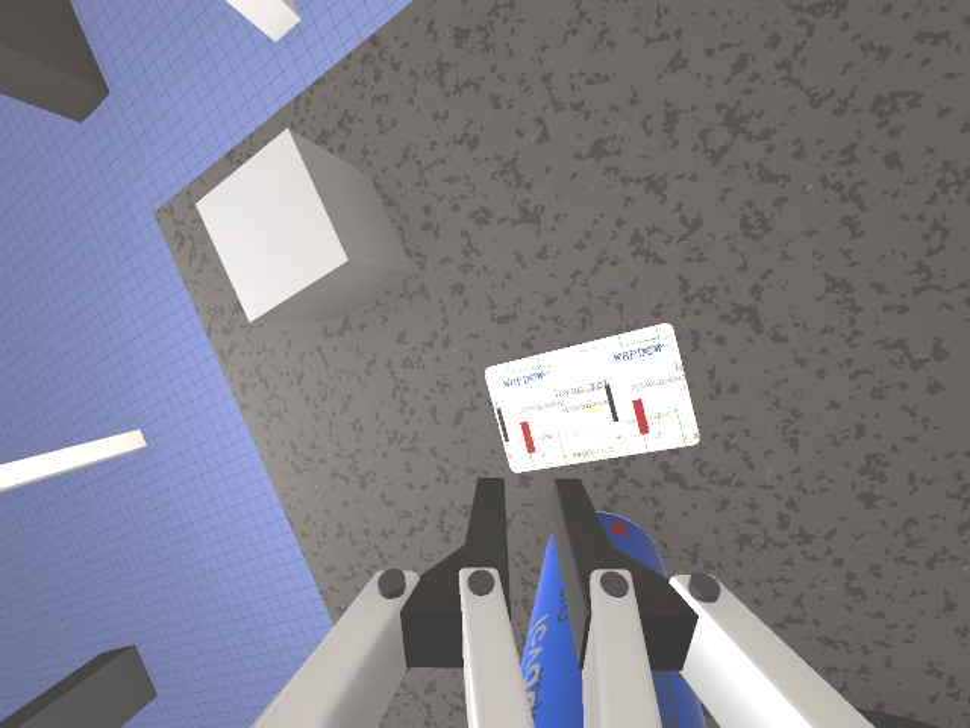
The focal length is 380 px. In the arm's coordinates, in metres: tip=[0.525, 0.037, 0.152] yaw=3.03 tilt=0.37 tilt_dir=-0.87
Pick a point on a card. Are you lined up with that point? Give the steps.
Card: at (594, 401)
Spot straight below the gripper: (560, 413)
Error right in the image: about 0.015 m
Error up in the image: about 0.007 m
Image right, in the arm's axes = (cos(yaw), sin(yaw)) = (cos(3.03), sin(3.03)) = (-0.994, 0.111)
Image up, in the arm's axes = (-sin(yaw), cos(yaw)) = (-0.111, -0.994)
Move = error right * image right + error up * image up = 0.015 * (-0.994, 0.111) + 0.007 * (-0.111, -0.994) = (-0.016, -0.005) m
New position = tip + move = (0.525, 0.037) + (-0.016, -0.005) = (0.509, 0.032) m
Distance to move = sqrt((-0.016)^2 + (-0.005)^2) = 0.017 m
Lined up (within 0.02 m)? 0.017 < 0.02, so yes
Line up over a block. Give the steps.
Block: at (302, 234)
Spot straight below the gripper: (560, 413)
Error right in the image: about -0.094 m
Error up in the image: about 0.076 m
Image right, in the arm's axes = (cos(yaw), sin(yaw)) = (cos(3.03), sin(3.03)) = (-0.994, 0.111)
Image up, in the arm's axes = (-sin(yaw), cos(yaw)) = (-0.111, -0.994)
Move = error right * image right + error up * image up = -0.094 * (-0.994, 0.111) + 0.076 * (-0.111, -0.994) = (0.085, -0.086) m
New position = tip + move = (0.525, 0.037) + (0.085, -0.086) = (0.610, -0.049) m
Distance to move = sqrt(0.085^2 + (-0.086)^2) = 0.121 m
Lined up to begin with (within 0.02 m)? 0.121 >= 0.02, so no
